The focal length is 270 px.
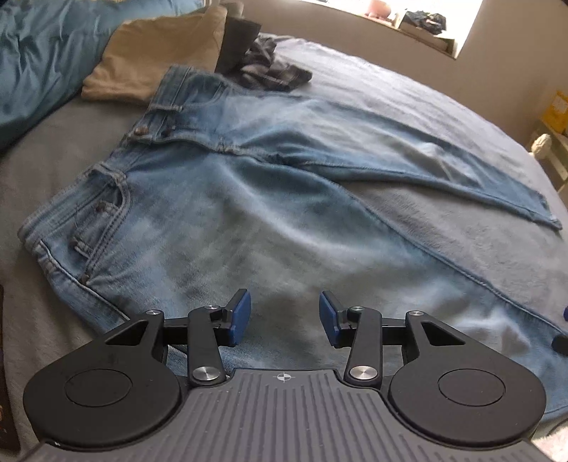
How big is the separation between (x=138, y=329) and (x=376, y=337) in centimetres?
8.6

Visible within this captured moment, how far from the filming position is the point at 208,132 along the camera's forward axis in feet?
0.914

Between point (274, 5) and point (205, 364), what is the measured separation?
5.437 feet

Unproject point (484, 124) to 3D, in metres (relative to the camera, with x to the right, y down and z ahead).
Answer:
(0.683, -0.364, 0.659)

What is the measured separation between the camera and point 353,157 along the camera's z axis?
30.3 centimetres

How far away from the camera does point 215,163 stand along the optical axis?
24.4cm

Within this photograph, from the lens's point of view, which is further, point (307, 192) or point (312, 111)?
point (312, 111)

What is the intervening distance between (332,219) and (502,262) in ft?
0.852

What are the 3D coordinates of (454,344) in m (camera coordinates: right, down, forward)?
(0.059, 0.039, 0.072)

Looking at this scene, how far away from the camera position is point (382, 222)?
0.240m

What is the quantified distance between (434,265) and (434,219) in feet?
0.232

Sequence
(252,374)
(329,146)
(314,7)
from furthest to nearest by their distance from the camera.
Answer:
(314,7)
(329,146)
(252,374)

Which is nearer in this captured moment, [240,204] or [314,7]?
[240,204]

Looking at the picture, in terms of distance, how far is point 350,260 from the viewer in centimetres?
20.4

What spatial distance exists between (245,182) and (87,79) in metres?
0.393

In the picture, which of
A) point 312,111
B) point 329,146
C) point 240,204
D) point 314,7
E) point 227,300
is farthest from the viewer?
point 314,7

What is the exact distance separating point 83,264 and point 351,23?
1.577 m

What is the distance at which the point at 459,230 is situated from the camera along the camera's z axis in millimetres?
277

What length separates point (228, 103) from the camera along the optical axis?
33.1 centimetres

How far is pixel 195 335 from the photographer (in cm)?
7.9

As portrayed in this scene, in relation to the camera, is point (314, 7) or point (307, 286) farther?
point (314, 7)

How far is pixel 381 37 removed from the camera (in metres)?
1.107

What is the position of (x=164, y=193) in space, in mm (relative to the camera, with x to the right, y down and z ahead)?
(-107, -33, 216)
